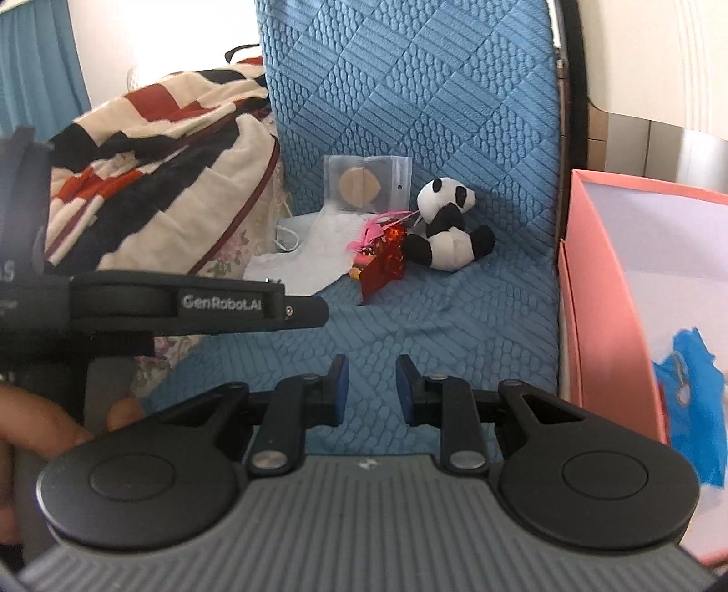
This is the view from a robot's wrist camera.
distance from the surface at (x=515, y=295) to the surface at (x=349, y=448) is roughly 22.0 cm
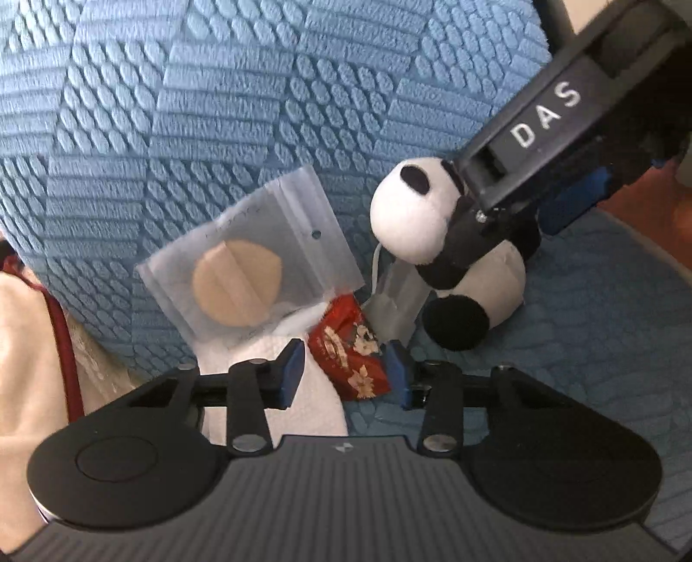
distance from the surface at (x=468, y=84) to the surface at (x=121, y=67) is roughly 17.6 cm
